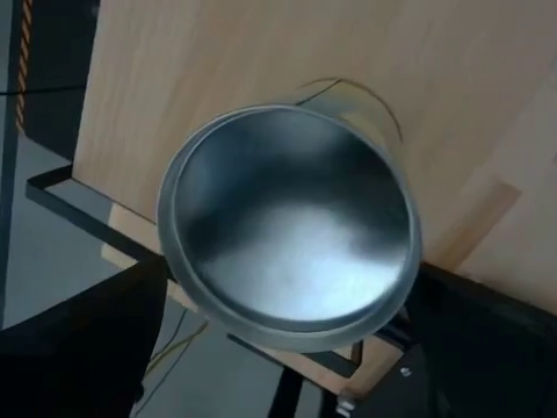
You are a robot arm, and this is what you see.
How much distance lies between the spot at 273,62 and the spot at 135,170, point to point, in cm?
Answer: 18.4
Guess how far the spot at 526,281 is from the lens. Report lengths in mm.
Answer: 334
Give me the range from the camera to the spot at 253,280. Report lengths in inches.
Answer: 4.2
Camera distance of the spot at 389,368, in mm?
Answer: 388
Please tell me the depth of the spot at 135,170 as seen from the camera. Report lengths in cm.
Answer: 39.0
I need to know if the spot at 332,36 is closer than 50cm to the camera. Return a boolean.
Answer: True
